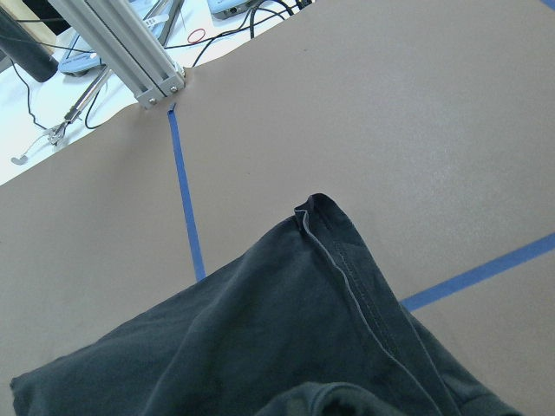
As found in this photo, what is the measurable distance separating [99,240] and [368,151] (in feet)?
0.999

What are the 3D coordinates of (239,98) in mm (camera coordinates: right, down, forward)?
(-46, -129, 477)

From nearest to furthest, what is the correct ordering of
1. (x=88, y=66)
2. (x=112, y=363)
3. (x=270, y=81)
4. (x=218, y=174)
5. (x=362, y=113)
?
(x=112, y=363)
(x=362, y=113)
(x=218, y=174)
(x=270, y=81)
(x=88, y=66)

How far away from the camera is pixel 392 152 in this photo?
0.353 metres

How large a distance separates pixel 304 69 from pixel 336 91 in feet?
0.196

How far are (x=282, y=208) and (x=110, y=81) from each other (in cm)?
65.5

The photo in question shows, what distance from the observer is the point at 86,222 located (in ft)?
1.541

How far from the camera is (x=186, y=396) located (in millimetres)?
299

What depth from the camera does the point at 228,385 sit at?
292 mm

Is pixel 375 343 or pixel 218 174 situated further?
pixel 218 174

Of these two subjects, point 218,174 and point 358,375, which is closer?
point 358,375

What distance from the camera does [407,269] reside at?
298 mm

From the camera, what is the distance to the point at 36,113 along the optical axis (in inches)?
35.86

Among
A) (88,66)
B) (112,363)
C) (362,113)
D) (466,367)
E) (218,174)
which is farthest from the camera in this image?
(88,66)

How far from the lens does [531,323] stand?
0.248 metres

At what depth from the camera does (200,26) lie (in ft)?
2.710

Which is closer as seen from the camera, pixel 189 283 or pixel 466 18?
pixel 189 283

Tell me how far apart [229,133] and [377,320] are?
27.0 centimetres

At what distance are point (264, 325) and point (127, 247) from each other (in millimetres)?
195

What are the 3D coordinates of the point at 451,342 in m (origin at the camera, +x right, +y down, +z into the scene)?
(0.113, 0.089, 0.261)

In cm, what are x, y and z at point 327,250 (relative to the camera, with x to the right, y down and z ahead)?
(4.0, 3.5, 32.6)

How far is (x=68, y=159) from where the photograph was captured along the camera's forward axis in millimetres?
555

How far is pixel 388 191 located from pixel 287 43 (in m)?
0.260
